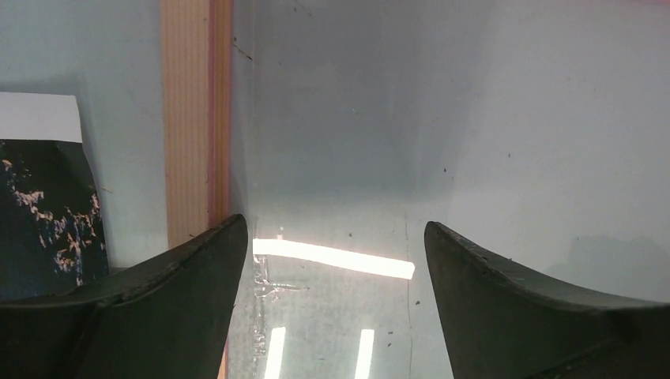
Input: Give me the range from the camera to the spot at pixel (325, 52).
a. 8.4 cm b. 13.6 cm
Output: b. 13.6 cm
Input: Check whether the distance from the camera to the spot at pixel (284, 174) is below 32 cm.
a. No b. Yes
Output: b. Yes
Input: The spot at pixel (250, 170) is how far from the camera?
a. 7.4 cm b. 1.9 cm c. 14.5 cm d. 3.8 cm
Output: c. 14.5 cm
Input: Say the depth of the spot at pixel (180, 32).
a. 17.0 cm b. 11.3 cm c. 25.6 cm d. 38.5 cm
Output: b. 11.3 cm
